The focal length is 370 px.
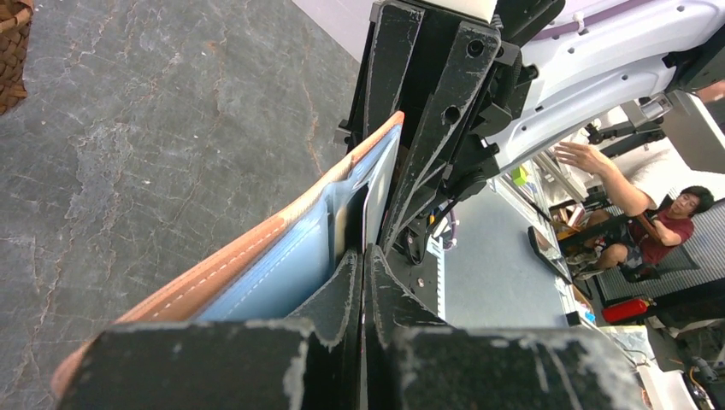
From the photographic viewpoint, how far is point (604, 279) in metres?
3.647

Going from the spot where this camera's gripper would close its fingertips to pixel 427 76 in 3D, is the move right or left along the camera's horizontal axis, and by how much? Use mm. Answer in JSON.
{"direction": "right", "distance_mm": 34}

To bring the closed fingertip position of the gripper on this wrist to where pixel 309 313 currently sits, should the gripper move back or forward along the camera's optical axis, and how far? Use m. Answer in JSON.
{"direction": "back", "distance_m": 0.068}

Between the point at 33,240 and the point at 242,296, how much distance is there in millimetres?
222

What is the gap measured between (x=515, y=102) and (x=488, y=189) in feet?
1.636

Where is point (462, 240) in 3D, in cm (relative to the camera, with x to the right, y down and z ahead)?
(15.3, 5.6, 60.4)

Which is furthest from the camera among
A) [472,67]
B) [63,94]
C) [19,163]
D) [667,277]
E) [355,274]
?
[667,277]

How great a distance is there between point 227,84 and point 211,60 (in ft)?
0.107

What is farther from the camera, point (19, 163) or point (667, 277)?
point (667, 277)

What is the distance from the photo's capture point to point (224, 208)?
32.9 cm

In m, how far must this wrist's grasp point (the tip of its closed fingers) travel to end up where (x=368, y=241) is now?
0.005

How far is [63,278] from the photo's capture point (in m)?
0.225

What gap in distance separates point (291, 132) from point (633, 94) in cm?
38.2

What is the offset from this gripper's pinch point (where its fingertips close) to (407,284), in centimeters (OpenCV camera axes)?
(4.9, 7.5, 29.6)

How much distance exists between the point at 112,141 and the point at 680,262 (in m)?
4.261

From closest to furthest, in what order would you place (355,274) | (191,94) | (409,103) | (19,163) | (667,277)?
(355,274)
(409,103)
(19,163)
(191,94)
(667,277)

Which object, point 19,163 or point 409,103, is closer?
point 409,103

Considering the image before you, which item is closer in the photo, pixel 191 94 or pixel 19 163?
pixel 19 163

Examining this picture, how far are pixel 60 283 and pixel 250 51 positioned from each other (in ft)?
1.143

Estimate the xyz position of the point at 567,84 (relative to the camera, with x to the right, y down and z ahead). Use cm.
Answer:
(18.8, -11.5, 34.8)

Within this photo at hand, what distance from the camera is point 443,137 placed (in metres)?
0.185

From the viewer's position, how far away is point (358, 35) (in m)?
0.672

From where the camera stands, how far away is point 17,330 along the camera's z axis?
201 millimetres

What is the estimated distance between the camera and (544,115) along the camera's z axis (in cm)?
41.2

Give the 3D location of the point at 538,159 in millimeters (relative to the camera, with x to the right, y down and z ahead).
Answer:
(578, -159, 1253)

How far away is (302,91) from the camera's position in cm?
50.3

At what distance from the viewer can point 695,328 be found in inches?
138.91
